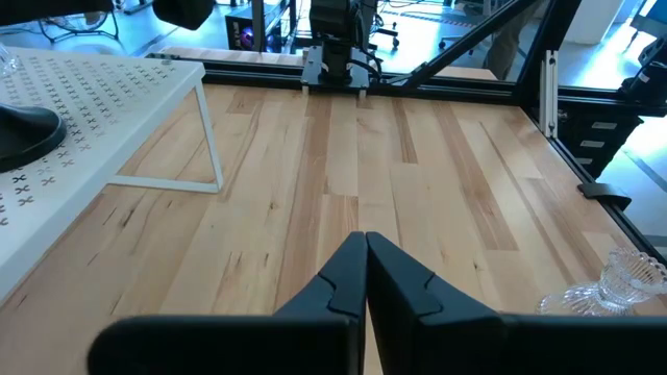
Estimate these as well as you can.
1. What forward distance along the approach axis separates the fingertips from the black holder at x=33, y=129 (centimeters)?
Still 10.8 cm.
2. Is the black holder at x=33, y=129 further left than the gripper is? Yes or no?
yes
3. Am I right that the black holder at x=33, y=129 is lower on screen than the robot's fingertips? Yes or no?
No.
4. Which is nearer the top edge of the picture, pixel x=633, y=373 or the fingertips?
The fingertips are nearer the top of the picture than pixel x=633, y=373.
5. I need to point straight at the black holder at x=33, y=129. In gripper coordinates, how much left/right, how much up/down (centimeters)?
Go 19.6 cm to the left and 2.1 cm up.
